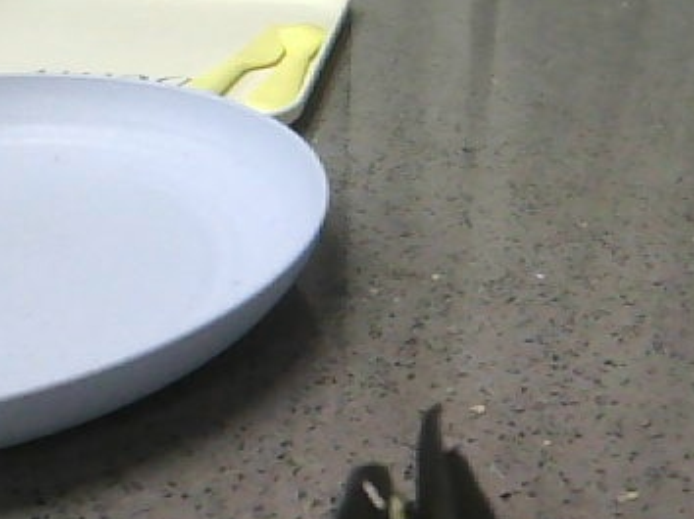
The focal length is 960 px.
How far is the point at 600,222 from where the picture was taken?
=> Depth: 34.9 centimetres.
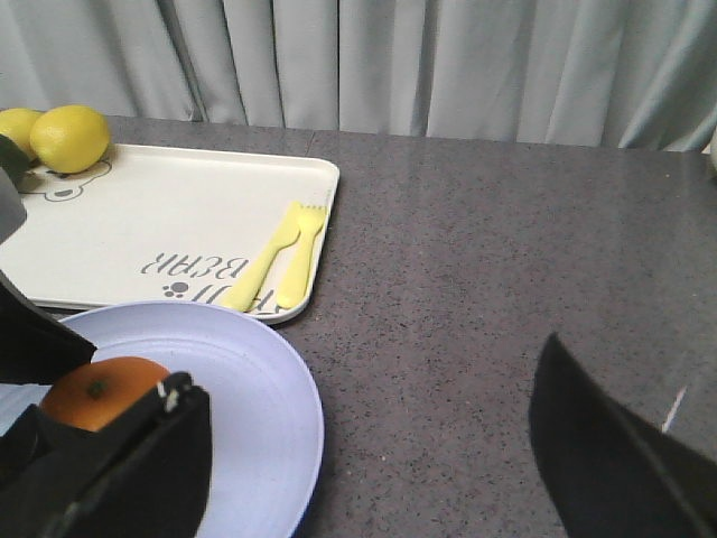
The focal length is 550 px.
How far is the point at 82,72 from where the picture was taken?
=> Depth: 69.7 centimetres.
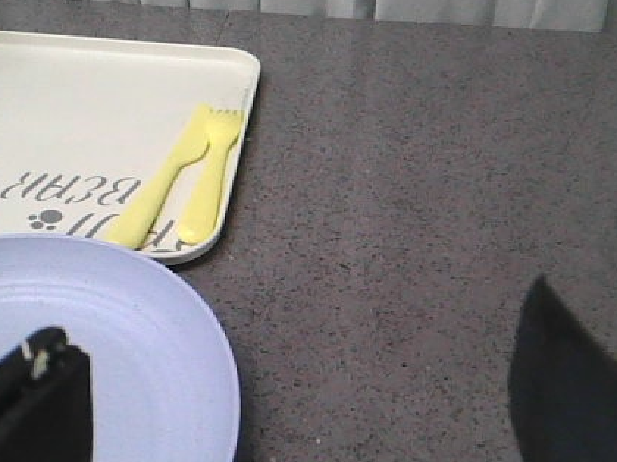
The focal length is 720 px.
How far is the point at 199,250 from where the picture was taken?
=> Depth: 40.2 centimetres.
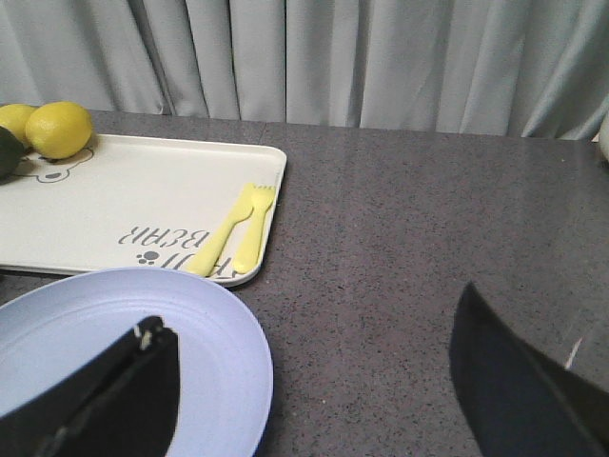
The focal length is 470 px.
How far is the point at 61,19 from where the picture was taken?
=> Depth: 65.5 centimetres.
